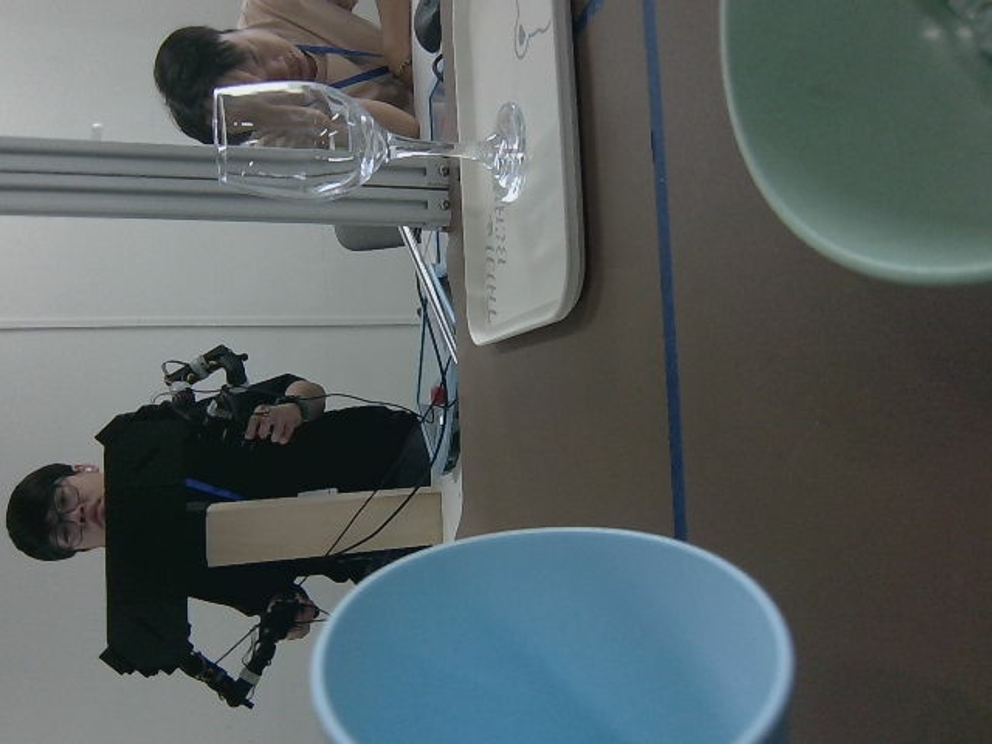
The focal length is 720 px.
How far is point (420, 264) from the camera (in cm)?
109.4
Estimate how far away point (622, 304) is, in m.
0.360
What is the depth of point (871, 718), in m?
0.212
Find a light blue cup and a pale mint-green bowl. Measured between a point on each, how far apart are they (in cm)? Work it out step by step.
Light blue cup: at (515, 670), depth ≈ 19.3 cm
Pale mint-green bowl: at (859, 99), depth ≈ 16.5 cm
Gap across the image ≈ 16.2 cm
Depth gap = 19.3 - 16.5 = 2.8 cm
Distance = sqrt(gap across the image^2 + depth gap^2) = sqrt(16.2^2 + 2.8^2) = 16.4 cm
